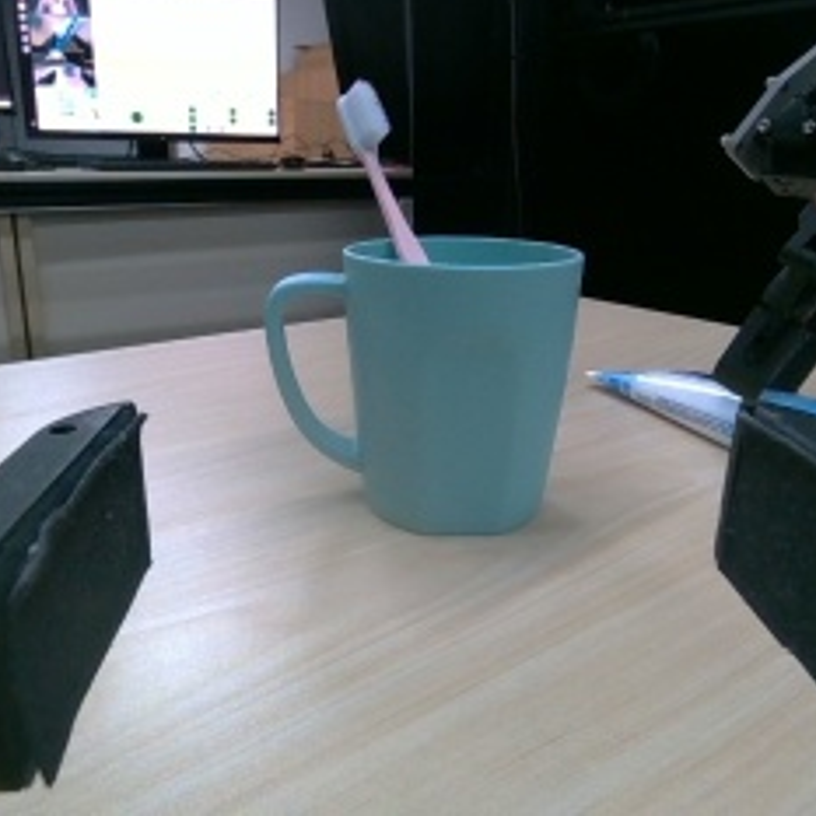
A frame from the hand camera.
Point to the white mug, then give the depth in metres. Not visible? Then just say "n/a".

n/a

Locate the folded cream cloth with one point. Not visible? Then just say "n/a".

n/a

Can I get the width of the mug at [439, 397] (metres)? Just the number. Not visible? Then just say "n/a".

0.110

